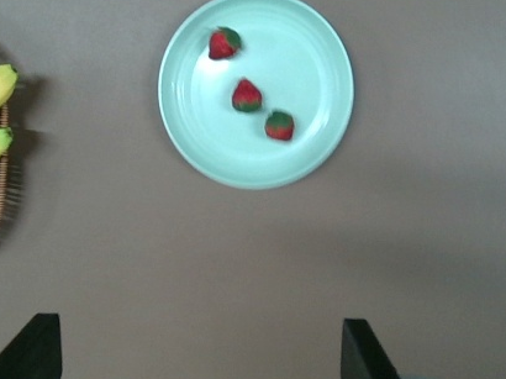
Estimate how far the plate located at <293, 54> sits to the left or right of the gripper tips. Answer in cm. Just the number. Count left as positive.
-7.3
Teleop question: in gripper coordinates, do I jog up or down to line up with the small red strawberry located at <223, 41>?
up
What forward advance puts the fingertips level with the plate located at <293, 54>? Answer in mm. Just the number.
352
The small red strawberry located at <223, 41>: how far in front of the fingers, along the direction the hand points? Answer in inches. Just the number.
13.2
